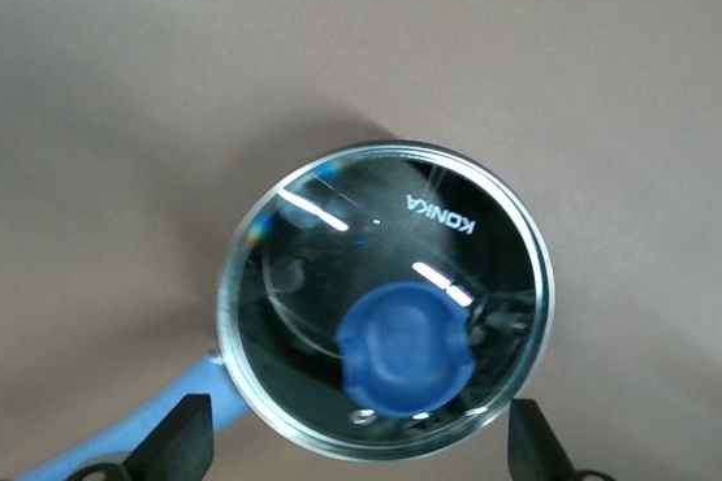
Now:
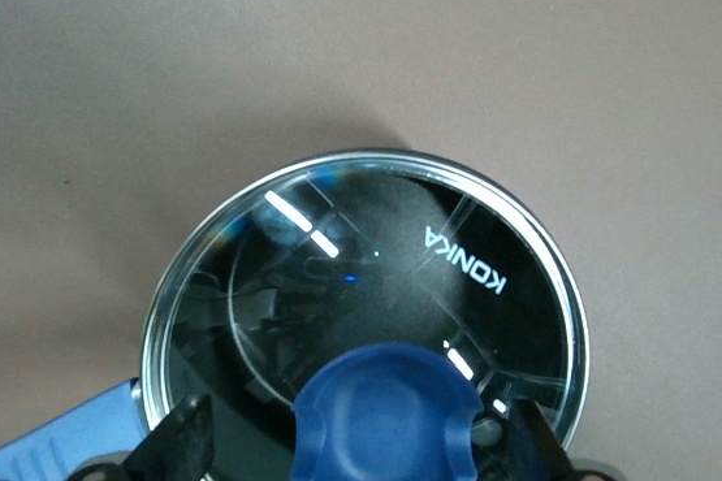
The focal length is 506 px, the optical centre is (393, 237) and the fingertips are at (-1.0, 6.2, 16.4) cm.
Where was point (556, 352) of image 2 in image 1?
[527, 272]
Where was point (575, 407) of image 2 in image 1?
[547, 310]
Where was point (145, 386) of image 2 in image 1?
[225, 353]
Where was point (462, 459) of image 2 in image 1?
[461, 353]
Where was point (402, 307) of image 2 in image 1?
[403, 256]
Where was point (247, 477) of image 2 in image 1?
[311, 409]
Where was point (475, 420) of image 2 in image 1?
[468, 327]
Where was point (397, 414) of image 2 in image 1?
[411, 331]
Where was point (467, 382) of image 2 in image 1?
[455, 304]
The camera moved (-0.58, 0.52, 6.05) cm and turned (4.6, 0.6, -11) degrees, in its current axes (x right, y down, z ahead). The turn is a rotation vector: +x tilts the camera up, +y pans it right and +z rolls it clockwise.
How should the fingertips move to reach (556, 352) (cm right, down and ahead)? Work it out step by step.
Match in image 1: (527, 272)
Lens distortion: small
Without the rotation = (527, 272) rotated by (-4.6, -0.6, 11) degrees = (510, 337)
Parallax in x = 510 - 556 = -46 px
Pixels from centre = 510 - 393 = 117 px
Depth = (focal length × move right - pixels from centre × move ahead) / parallax = (506 × (-0.58) - 117 × 6.05) / (-46) = (-293.48 - 707.85) / (-46) = -1001.33 / (-46) = 21.8 cm
Right of the camera = (x - centre x) × depth / focal length = (556 - 393) × 21.8 / 506 = 7.0 cm
Down from the camera = (y - centre y) × depth / focal length = (352 - 237) × 21.8 / 506 = 5.0 cm
From the fingertips = (right, down, depth) - fingertips = (7.0, 5.0, 21.8) - (-1.0, 6.2, 16.4) = (8.0, -1.2, 5.4) cm
Would the fingertips close on that exact spot? no
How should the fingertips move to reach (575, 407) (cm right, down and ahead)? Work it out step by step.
Match in image 1: (547, 310)
Lens distortion: small
Without the rotation = (547, 310) rotated by (-4.6, -0.6, 11) degrees = (523, 380)
Parallax in x = 523 - 575 = -52 px
Pixels from centre = 523 - 393 = 130 px
Depth = (focal length × move right - pixels from centre × move ahead) / parallax = (506 × (-0.58) - 130 × 6.05) / (-52) = (-293.48 - 786.5) / (-52) = -1079.98 / (-52) = 20.8 cm
Right of the camera ≈ 7.6 cm
Down from the camera ≈ 7.1 cm
From the fingertips = (right, down, depth) - fingertips = (7.6, 7.1, 20.8) - (-1.0, 6.2, 16.4) = (8.6, 0.9, 4.4) cm
Would the fingertips close on that exact spot? no
